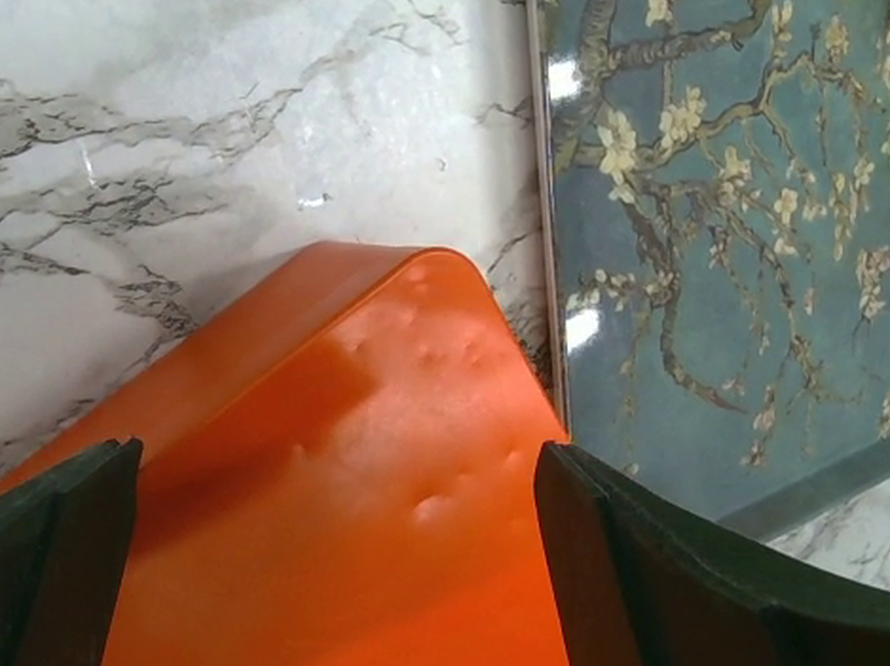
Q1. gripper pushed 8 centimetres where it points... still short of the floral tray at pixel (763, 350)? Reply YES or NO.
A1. YES

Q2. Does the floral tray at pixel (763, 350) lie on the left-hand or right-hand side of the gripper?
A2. right

